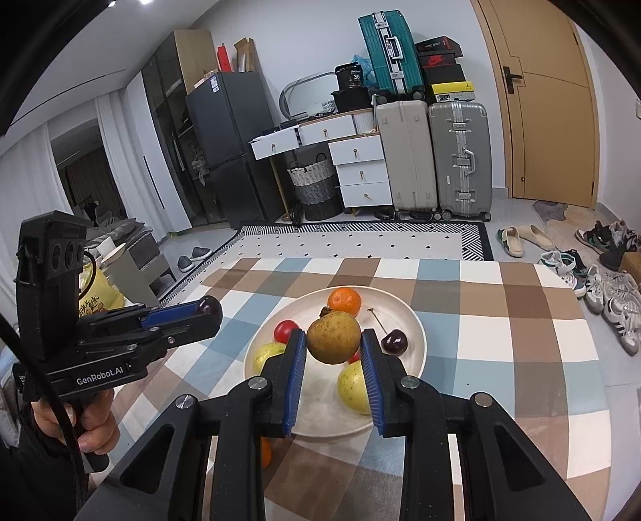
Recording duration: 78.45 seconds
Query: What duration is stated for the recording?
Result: The stated duration of the recording is 78.45 seconds.
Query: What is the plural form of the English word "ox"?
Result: Oxen
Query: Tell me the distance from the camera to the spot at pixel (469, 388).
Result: 19.1 centimeters
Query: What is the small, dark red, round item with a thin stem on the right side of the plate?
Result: A cherry
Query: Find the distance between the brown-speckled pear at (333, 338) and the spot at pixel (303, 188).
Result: 173.3 centimeters
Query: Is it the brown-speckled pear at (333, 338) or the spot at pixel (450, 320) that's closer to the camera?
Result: the brown-speckled pear at (333, 338)
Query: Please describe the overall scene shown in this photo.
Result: A pair of black gripper jaws reaches over a checked tablecloth, closing around a piece of fruit among others on a round, pale dish. Behind the table is a domestic room with a white desk, a dark refrigerator, stacked luggage and a door. Several pairs of shoes lie on the floor to the right.
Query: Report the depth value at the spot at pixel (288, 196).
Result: 198.1 centimeters
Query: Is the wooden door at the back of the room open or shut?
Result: Shut
